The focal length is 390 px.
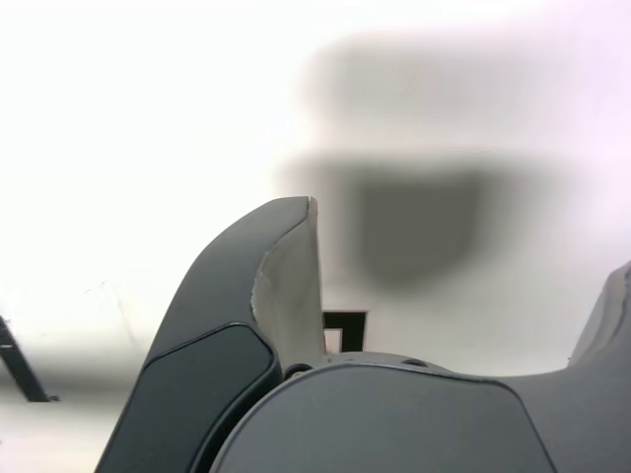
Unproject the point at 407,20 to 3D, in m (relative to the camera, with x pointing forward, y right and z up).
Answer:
(0.180, 0.045, 0.102)

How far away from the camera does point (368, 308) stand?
0.273 m

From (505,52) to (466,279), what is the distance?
0.139 meters

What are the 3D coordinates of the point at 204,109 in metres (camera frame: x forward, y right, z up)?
(0.203, -0.057, 0.067)

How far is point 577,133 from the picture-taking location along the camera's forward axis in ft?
0.676

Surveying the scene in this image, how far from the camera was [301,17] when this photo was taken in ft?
0.590

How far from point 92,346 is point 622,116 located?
0.378 metres

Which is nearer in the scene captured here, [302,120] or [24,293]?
[302,120]

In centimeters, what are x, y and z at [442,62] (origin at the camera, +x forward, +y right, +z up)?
(18.9, 6.4, 8.6)

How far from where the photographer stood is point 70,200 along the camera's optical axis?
0.758 ft

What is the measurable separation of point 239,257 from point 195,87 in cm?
14.1

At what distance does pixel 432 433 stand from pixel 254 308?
0.132 feet

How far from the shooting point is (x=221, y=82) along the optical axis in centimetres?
19.6

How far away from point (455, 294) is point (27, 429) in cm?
39.7

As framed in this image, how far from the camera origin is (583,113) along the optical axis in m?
0.201

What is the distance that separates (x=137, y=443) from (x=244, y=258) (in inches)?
1.68

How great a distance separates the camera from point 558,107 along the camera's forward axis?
7.86 inches

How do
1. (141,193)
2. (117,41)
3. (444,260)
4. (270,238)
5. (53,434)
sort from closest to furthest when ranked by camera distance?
(270,238) → (117,41) → (141,193) → (444,260) → (53,434)

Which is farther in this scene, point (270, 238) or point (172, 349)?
point (270, 238)

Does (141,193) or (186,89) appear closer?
(186,89)

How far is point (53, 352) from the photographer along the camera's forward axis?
0.984 feet

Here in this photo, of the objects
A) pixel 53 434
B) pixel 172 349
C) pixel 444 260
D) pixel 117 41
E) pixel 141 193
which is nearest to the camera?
pixel 172 349

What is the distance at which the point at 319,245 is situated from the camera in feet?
0.807
